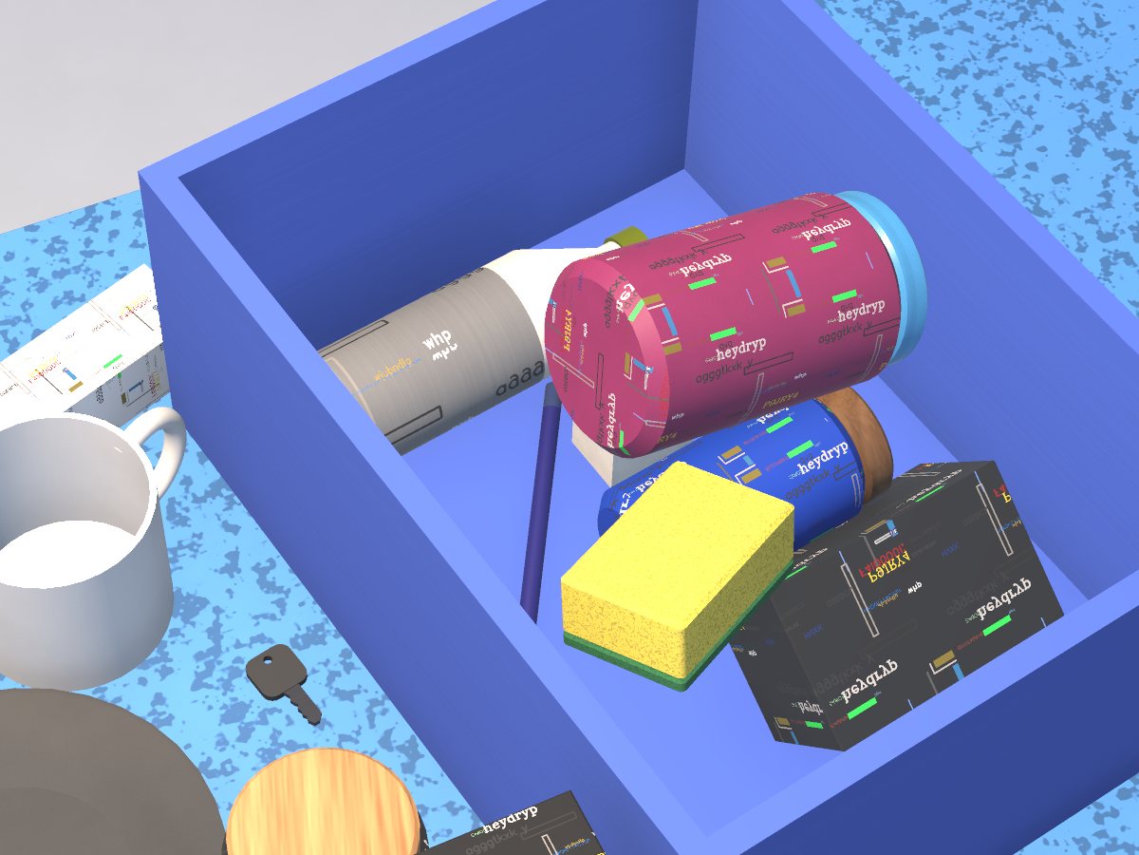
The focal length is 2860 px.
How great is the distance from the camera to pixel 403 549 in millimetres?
1131

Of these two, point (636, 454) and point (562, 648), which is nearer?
point (636, 454)

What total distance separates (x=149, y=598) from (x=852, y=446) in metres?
0.309

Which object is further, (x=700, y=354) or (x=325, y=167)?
(x=325, y=167)

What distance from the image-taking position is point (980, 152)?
1.450 metres

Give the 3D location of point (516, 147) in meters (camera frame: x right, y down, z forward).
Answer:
(-0.025, -0.130, 1.335)

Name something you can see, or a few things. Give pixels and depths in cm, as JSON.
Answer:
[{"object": "jar", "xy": [733, 319], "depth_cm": 112.8}, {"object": "sponge", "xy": [678, 576], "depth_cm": 109.3}]

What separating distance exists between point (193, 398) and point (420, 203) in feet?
0.452

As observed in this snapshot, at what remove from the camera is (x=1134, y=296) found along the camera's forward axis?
1396mm

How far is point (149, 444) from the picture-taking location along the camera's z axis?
1.330m

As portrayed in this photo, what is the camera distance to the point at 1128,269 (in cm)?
140.7

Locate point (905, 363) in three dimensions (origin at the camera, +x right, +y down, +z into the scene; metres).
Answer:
(0.156, -0.030, 1.331)

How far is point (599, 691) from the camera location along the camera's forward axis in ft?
4.112

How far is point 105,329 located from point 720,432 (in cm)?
30.4

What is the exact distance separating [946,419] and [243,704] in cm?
34.8

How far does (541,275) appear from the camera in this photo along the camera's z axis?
1.314 metres

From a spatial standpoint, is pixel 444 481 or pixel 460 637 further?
pixel 444 481

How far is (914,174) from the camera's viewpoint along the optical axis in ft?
4.081
